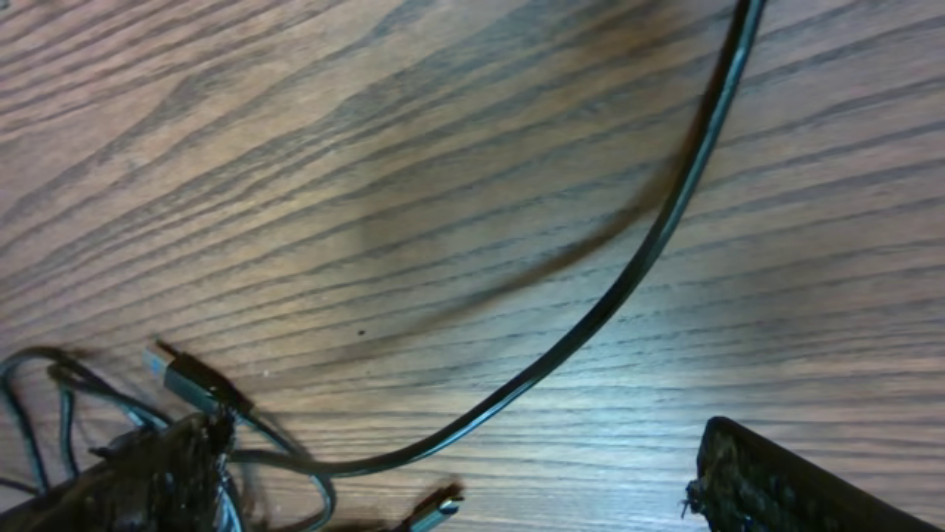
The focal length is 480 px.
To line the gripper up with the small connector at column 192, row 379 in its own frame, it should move 11.1 centimetres left and 5.0 centimetres down.
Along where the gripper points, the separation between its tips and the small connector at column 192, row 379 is 8.1 centimetres.
